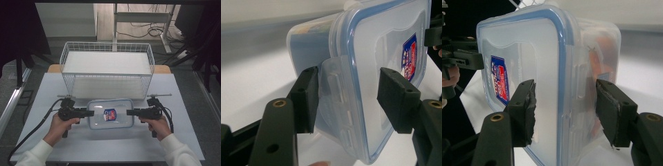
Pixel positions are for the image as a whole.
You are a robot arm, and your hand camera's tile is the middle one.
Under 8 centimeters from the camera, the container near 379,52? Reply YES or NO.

NO

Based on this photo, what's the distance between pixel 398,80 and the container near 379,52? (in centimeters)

5.2 centimeters

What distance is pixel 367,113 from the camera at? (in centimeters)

11.3 centimeters

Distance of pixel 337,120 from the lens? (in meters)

0.114 meters

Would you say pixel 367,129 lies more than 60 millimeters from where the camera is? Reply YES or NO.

YES

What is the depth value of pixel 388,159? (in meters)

0.220 meters

